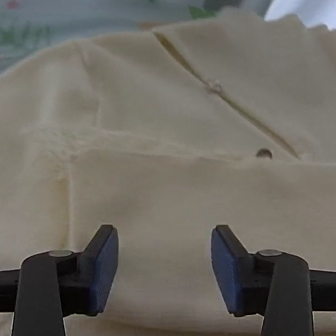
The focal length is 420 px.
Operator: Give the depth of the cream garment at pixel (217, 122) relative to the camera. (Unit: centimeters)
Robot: approx. 23.4 centimeters
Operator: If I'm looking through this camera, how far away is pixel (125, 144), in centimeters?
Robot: approx. 20.4 centimeters
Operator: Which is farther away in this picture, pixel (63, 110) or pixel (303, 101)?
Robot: pixel (303, 101)
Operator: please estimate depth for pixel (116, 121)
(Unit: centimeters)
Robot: approx. 21.6 centimeters
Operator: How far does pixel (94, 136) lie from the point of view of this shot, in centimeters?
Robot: approx. 20.5 centimeters
